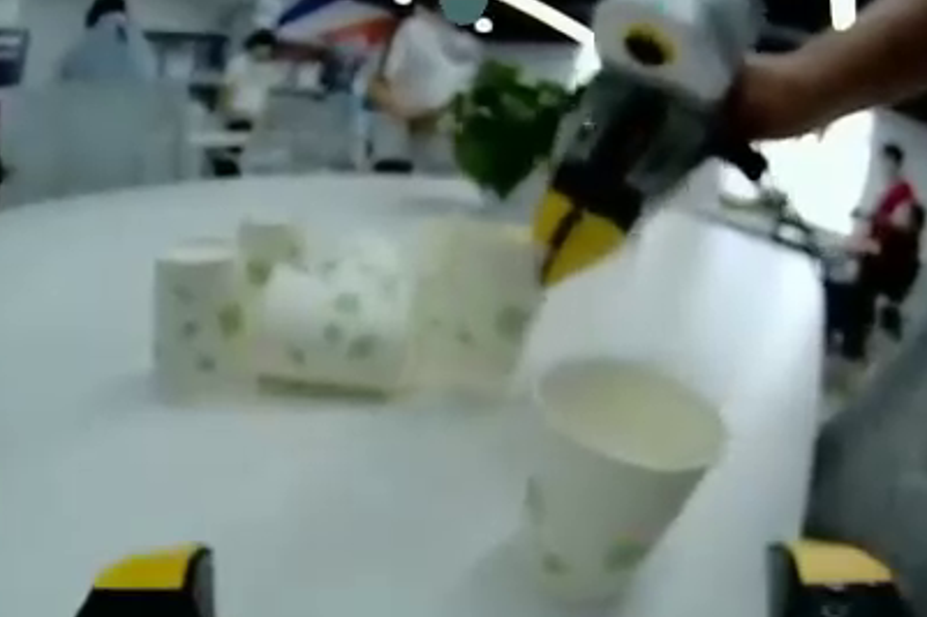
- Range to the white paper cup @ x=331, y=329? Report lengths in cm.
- 26 centimeters
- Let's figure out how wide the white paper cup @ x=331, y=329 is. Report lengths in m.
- 0.09 meters
